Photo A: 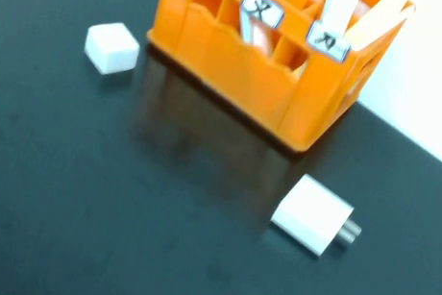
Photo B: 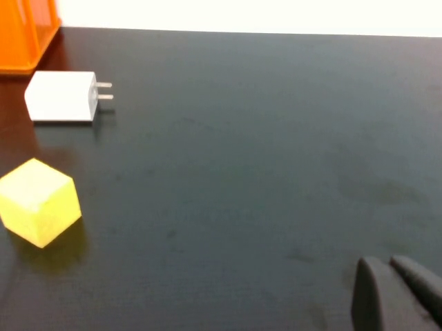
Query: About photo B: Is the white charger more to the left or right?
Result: left
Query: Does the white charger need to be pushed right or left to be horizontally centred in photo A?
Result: left
